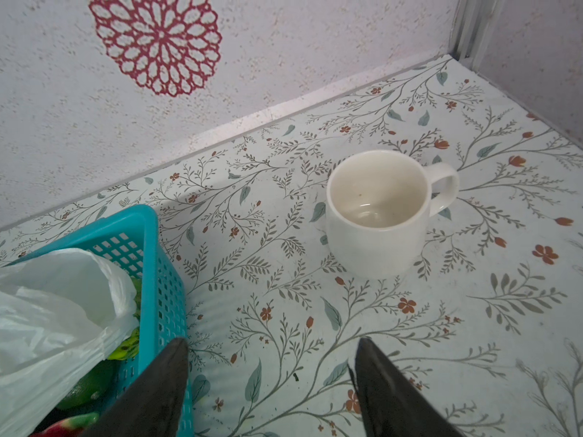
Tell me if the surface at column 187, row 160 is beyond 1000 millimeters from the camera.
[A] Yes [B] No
[B] No
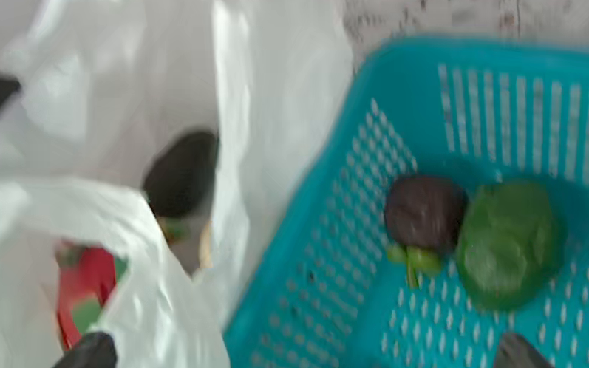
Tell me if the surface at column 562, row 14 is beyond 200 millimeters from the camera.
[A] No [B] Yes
[B] Yes
